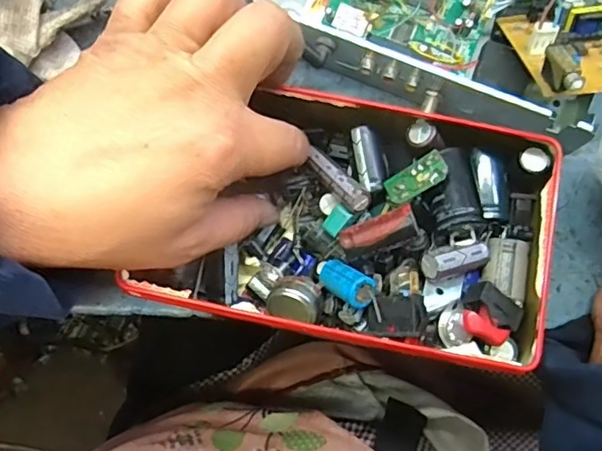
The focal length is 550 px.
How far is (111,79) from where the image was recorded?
222 mm

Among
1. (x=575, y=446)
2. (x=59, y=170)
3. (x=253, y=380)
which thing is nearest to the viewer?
(x=59, y=170)

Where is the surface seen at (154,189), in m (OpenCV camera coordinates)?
(-0.057, -0.014, 0.216)

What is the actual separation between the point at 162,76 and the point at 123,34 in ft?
0.101

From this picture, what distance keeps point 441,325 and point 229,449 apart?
156mm

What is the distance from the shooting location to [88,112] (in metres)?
0.215

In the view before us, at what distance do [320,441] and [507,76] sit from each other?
259mm

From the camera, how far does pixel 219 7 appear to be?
0.226 meters

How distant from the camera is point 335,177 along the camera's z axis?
0.935 ft

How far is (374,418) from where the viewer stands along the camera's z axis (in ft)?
1.373

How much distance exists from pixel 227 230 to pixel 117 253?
5.6 cm

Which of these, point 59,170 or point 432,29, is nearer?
point 59,170

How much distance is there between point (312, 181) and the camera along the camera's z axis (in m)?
0.314

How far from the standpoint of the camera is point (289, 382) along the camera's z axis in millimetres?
455

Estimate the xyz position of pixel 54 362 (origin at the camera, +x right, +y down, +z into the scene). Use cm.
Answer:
(-49.2, 27.4, 110.4)

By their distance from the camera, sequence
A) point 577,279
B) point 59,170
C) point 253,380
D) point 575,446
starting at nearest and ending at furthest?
point 59,170
point 575,446
point 577,279
point 253,380

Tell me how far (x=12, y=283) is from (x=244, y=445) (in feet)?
0.647

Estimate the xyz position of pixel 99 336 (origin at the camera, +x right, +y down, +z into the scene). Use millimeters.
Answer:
(-402, 221, 1102)

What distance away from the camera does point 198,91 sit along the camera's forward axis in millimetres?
222

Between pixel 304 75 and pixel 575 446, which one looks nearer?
pixel 575 446

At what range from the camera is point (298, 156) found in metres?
0.260

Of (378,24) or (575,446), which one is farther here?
(378,24)

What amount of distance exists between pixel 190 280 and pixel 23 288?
0.102 m
